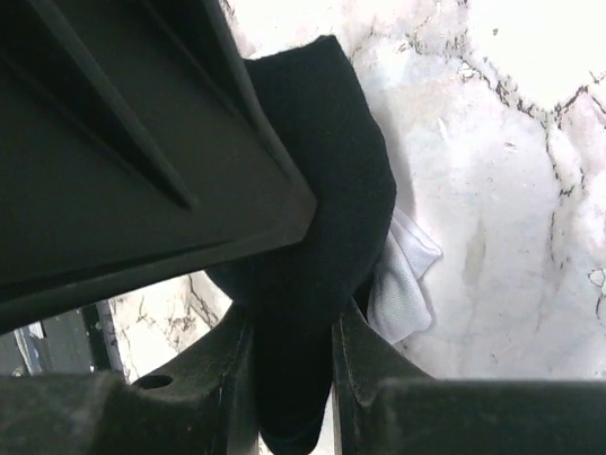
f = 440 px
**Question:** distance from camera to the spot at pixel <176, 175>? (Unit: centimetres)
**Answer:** 7.4

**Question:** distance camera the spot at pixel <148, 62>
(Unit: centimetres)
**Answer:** 7.0

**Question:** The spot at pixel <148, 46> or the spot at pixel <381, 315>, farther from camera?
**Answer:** spot at pixel <381, 315>

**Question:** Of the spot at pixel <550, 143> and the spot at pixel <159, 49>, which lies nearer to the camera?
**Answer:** spot at pixel <159, 49>

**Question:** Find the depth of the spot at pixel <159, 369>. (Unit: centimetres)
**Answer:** 8.0

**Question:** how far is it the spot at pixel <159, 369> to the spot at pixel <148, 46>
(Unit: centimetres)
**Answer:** 5.5

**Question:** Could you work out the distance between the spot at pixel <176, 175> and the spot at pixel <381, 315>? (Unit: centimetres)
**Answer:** 8.8

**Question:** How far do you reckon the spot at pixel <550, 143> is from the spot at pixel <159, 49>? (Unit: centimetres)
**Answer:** 9.6

